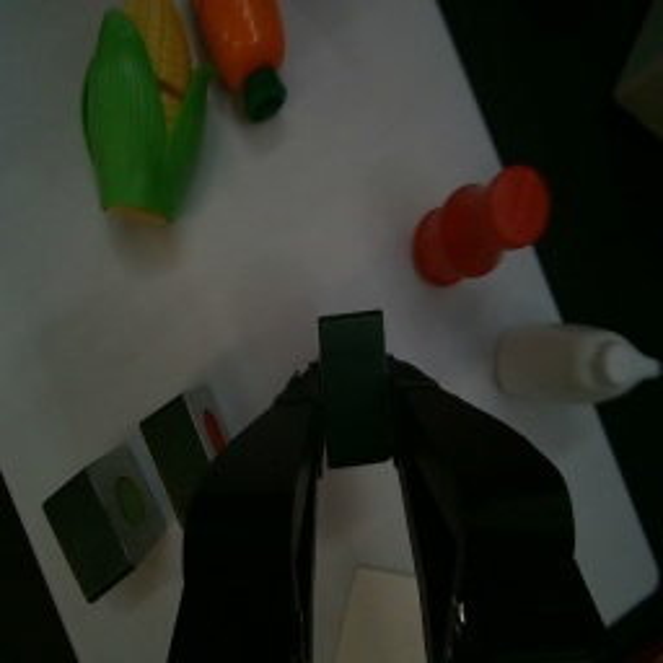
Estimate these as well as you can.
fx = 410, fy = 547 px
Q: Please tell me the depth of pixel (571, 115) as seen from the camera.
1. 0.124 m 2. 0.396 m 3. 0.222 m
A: 3. 0.222 m
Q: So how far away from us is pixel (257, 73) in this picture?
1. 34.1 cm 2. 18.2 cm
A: 2. 18.2 cm
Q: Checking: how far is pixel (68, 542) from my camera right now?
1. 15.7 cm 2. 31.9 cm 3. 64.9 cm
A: 1. 15.7 cm
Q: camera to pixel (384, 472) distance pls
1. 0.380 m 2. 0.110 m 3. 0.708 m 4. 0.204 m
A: 4. 0.204 m
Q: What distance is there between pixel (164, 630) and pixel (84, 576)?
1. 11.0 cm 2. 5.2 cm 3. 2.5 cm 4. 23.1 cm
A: 2. 5.2 cm
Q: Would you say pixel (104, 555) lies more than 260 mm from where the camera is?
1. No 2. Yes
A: 1. No
